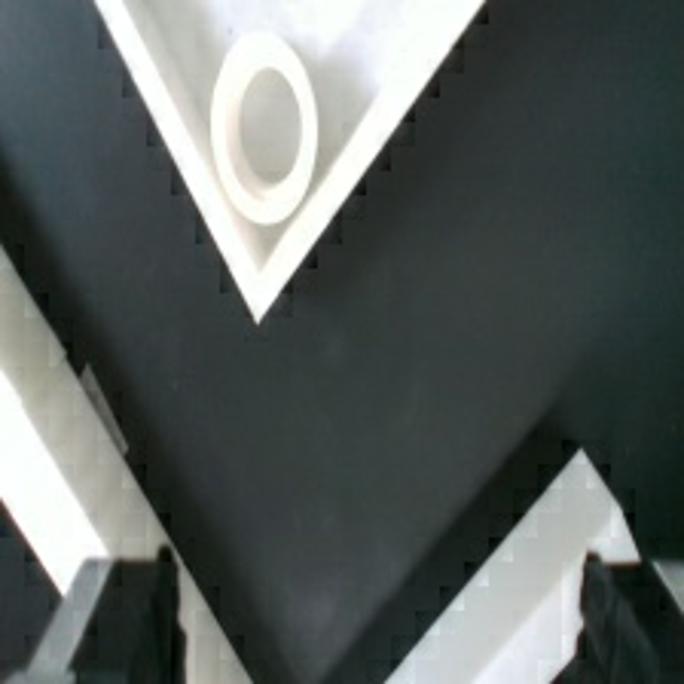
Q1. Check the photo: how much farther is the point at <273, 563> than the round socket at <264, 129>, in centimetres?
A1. ~3.8 cm

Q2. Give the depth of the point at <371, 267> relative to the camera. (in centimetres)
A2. ~18.2 cm

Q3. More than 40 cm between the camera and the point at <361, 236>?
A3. No

